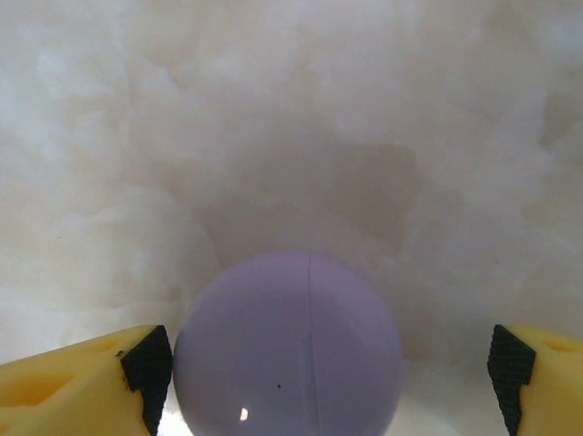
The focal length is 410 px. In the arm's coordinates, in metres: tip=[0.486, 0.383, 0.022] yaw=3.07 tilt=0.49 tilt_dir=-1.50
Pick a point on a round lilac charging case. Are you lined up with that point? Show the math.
Round lilac charging case: at (288, 350)
Spot straight below the gripper: (331, 345)
Offset right in the image ≈ -0.008 m
Offset up in the image ≈ 0.003 m
Image right, in the arm's axes = (cos(yaw), sin(yaw)) = (cos(3.07), sin(3.07)) = (-0.997, 0.072)
Image up, in the arm's axes = (-sin(yaw), cos(yaw)) = (-0.072, -0.997)
Move = offset right × image right + offset up × image up = -0.008 × (-0.997, 0.072) + 0.003 × (-0.072, -0.997) = (0.008, -0.004) m
Target = tip + move = (0.486, 0.383) + (0.008, -0.004) = (0.494, 0.379) m
Distance to move = √(0.008² + (-0.004)²) = 0.009 m
Lined up (within 0.02 m)? 0.009 < 0.02, so yes
